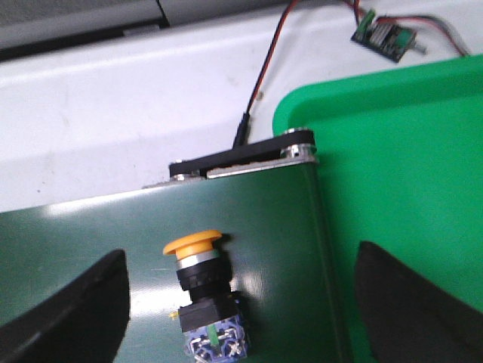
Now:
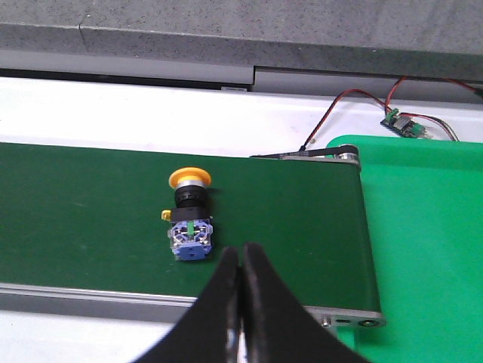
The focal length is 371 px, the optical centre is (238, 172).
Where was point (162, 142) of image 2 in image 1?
[63, 147]
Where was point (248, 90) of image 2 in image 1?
[161, 26]
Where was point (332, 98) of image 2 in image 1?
[279, 11]
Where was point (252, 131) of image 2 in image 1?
[177, 99]
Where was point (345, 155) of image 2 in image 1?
[295, 148]
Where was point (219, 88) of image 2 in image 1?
[122, 34]
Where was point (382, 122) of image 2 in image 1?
[353, 38]
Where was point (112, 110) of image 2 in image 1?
out of view
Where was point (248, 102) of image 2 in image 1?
[165, 51]
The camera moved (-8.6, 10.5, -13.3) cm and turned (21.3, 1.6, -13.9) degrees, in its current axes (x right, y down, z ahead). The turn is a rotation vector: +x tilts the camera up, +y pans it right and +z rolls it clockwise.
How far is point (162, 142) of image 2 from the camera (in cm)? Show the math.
In image 1: (63, 147)
Lens distortion: small
Without the rotation = (63, 147) rotated by (-21.3, -1.6, 13.9) degrees = (40, 242)
Shift in x = 40 - 162 = -122 px
Pixels from centre = 40 - 238 = -198 px
Depth = (focal length * move right - pixels from centre * move ahead) / shift = (371 * (-8.6) - (-198) * (-13.3)) / (-122) = (-3190.6 - 2633.4) / (-122) = -5824 / (-122) = 47.7 cm
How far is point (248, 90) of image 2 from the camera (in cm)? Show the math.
In image 1: (161, 26)
Lens distortion: small
Without the rotation = (161, 26) rotated by (-21.3, -1.6, 13.9) degrees = (175, 155)
Shift in x = 175 - 248 = -73 px
Pixels from centre = 175 - 238 = -63 px
Depth = (focal length * move right - pixels from centre * move ahead) / shift = (371 * (-8.6) - (-63) * (-13.3)) / (-73) = (-3190.6 - 837.9) / (-73) = -4028.5 / (-73) = 55.2 cm
